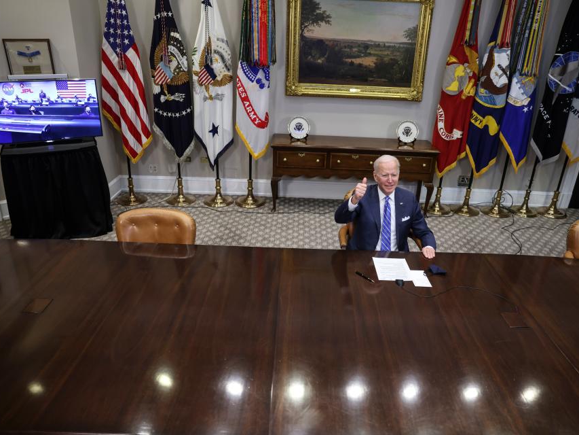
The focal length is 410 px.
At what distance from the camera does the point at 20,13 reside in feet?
13.4

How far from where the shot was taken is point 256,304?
1.76 m

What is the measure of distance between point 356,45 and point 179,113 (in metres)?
2.21

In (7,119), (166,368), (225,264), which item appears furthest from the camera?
(7,119)

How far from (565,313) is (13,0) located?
17.0 feet

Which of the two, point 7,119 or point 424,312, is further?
point 7,119

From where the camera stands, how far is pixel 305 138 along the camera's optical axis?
4826mm

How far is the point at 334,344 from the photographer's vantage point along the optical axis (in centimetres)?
153

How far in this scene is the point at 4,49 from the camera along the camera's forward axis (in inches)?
163

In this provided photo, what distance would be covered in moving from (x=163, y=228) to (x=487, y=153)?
13.2 feet

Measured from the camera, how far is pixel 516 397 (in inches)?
52.1

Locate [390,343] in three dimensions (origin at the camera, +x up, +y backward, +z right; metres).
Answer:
(-0.48, -1.55, 0.38)

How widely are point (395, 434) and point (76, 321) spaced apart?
4.09 feet

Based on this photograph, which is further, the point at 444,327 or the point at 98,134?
the point at 98,134

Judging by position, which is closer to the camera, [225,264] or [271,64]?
[225,264]

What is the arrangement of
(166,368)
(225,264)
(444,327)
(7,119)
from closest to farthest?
1. (166,368)
2. (444,327)
3. (225,264)
4. (7,119)

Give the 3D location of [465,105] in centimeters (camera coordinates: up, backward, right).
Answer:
(130, -472, 205)

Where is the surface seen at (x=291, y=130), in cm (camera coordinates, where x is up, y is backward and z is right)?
(102, -482, 2)

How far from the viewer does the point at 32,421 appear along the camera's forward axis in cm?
118

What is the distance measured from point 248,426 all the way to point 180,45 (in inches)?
172

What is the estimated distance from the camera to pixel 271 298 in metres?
1.80

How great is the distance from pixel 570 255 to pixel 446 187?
9.88ft

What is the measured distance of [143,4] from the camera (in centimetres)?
469
